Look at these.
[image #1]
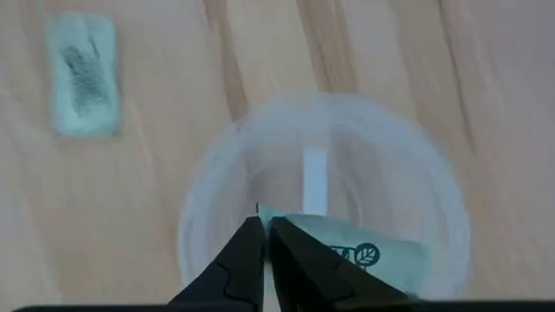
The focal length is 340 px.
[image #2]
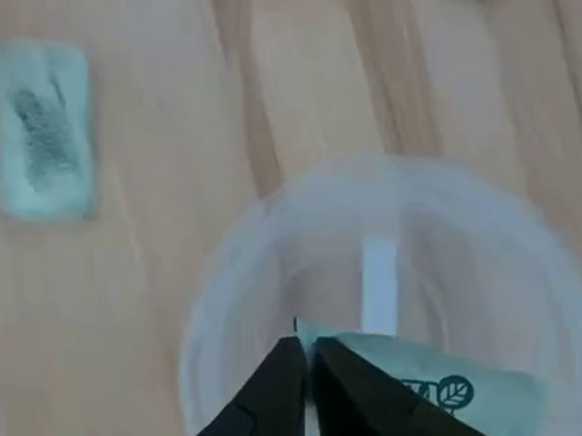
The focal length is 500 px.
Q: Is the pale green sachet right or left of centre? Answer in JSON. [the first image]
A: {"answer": "left"}
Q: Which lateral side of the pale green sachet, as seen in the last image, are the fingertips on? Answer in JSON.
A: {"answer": "right"}
